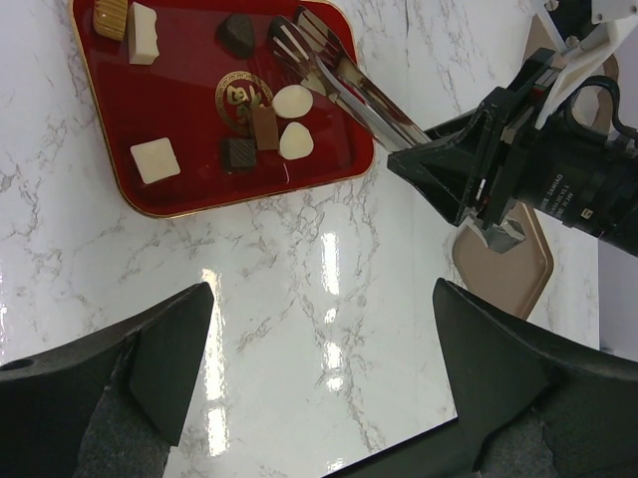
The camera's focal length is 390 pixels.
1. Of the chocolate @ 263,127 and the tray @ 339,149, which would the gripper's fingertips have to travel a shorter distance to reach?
chocolate
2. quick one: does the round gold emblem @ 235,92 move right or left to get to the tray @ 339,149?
right
